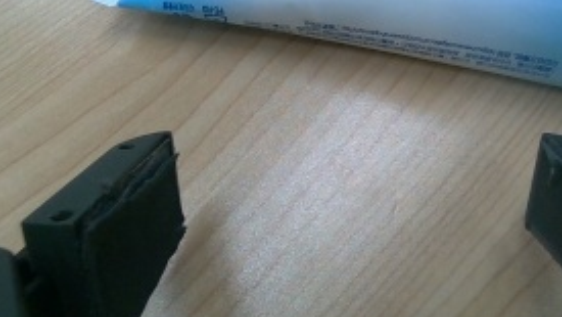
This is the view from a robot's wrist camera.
What's the camera depth reading for pixel [428, 121]? In centimeters, please. Return JSON. -> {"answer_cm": 12.1}
What is the distance between the camera and pixel [27, 107]? In centimeters, please. Return JSON. -> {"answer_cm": 13.6}
What is the Euclidean distance between pixel [72, 307] and pixel [428, 121]? In centimeters, please. Return JSON. -> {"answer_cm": 9.5}
